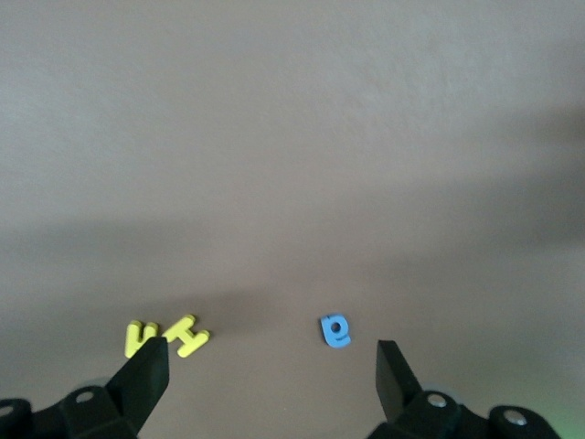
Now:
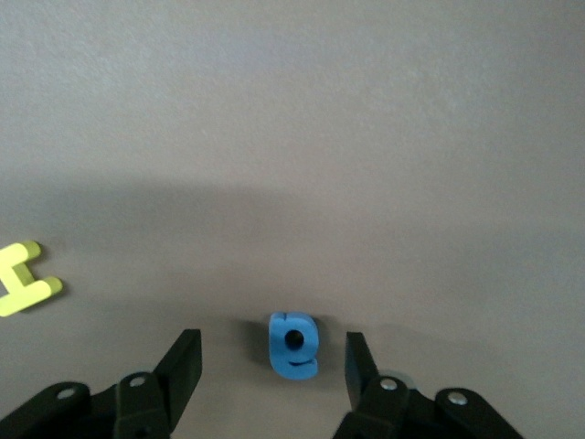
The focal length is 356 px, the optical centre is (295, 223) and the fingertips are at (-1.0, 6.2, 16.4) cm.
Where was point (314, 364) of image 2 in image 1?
[348, 337]
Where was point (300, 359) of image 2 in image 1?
[341, 336]
